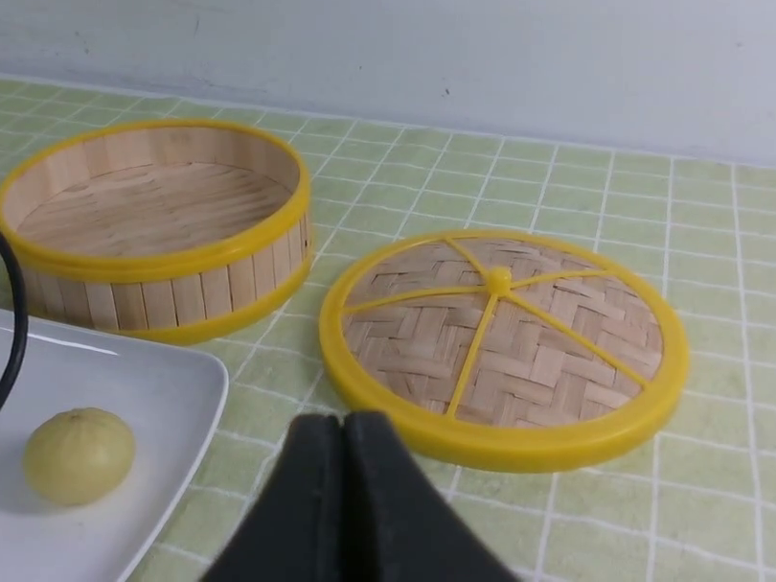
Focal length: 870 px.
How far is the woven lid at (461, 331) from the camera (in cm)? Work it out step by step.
Real size ≈ 21.4 cm
Edge pixels: (329, 331), (680, 331)
Size in pixels = 680 − 329 = 351 px
Depth = focal length × real size / size in pixels = 870 × 21.4 / 351 = 53.0 cm
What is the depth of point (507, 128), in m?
0.813
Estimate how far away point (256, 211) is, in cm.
64.3
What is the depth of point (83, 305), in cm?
55.7
